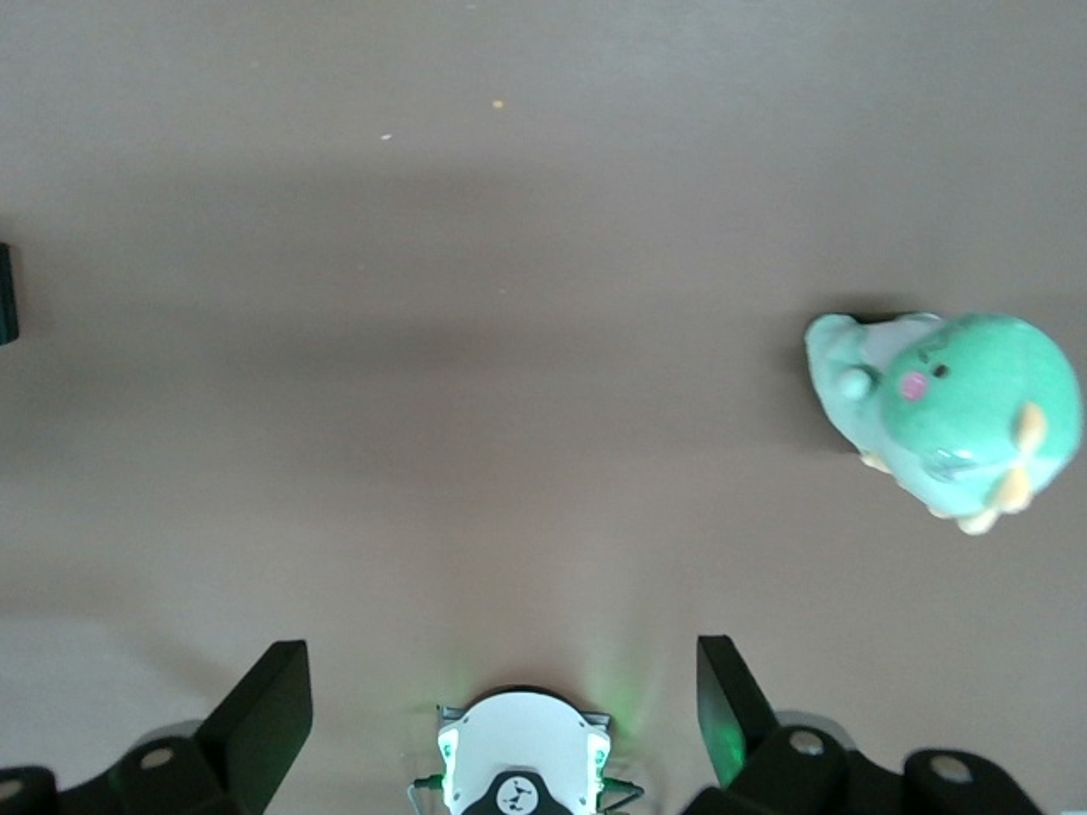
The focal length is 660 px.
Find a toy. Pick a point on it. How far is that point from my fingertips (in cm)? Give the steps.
Where the fingertips would meet: pixel (504, 649), depth ~ 16.4 cm
Toy: pixel (963, 406), depth ~ 36.5 cm
Forward = object depth - fingertip depth = 36.5 - 16.4 = 20.1 cm
Right of the fingertips ~ 24.4 cm
Down from the fingertips ~ -6.2 cm
Straight-line distance = sqrt(forward**2 + right**2 + down**2) = sqrt(20.1**2 + 24.4**2 + (-6.2)**2) = 32.2 cm
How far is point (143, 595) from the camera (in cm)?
65.7
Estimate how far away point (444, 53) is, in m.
0.442
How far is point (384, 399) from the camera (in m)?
0.556
